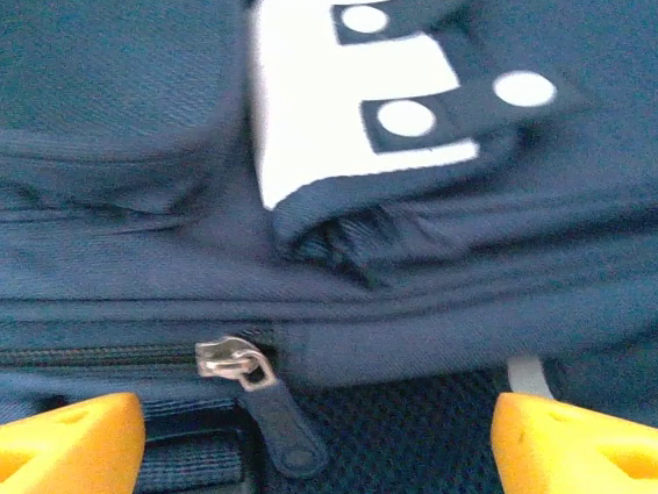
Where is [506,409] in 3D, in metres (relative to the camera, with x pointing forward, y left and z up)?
(0.090, -0.034, -0.032)

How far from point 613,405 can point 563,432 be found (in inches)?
2.90

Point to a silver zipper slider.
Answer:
(230,362)

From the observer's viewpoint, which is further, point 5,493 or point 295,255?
point 295,255

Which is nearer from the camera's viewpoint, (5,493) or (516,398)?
(5,493)

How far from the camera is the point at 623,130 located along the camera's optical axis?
0.14 meters

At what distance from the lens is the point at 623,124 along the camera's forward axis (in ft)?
0.46

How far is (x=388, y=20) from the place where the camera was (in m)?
0.16

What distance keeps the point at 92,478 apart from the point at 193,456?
0.05 m

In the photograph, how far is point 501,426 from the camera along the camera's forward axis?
92mm

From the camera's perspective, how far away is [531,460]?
0.08 metres

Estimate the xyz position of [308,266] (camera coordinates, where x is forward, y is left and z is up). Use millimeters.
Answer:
(123, 6, -5)

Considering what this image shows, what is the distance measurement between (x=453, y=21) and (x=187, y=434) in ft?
0.53

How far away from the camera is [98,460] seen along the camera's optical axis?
0.243ft

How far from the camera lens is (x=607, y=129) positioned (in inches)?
5.51

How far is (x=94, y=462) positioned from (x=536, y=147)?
0.443ft

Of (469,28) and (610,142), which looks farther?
(469,28)

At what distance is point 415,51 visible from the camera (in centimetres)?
15.5
